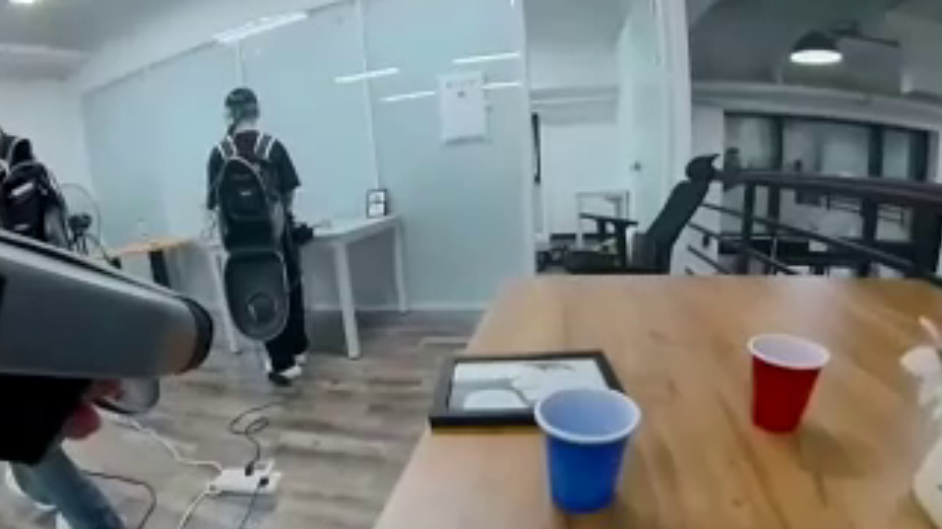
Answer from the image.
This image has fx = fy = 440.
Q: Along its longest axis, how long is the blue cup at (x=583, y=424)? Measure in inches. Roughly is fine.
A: 4 inches
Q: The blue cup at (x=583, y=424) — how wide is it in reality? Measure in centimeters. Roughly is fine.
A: 6 centimeters
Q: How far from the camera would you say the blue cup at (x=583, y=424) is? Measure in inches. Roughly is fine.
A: 13 inches
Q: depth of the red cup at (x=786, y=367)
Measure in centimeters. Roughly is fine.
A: 33 centimeters
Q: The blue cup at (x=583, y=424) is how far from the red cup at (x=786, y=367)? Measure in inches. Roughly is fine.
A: 8 inches
